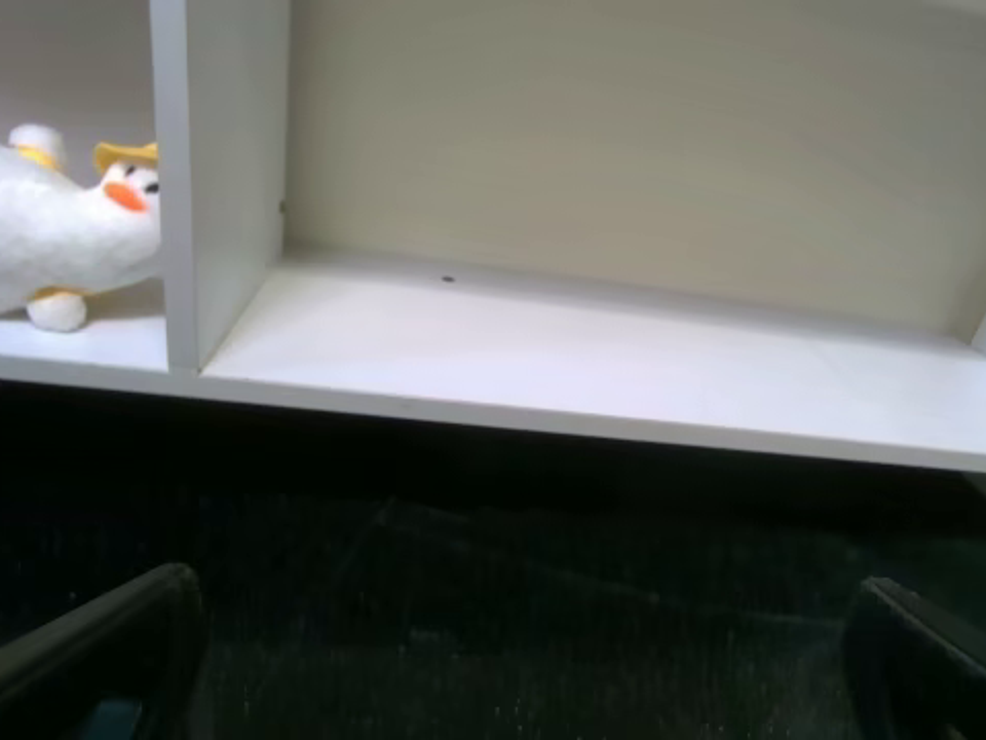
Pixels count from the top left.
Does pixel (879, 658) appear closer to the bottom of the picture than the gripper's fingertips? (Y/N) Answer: Y
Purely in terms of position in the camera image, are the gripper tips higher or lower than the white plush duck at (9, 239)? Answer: lower
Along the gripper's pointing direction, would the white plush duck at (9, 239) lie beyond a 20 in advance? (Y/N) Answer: N
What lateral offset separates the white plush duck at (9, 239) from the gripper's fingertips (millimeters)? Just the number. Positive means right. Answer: -218
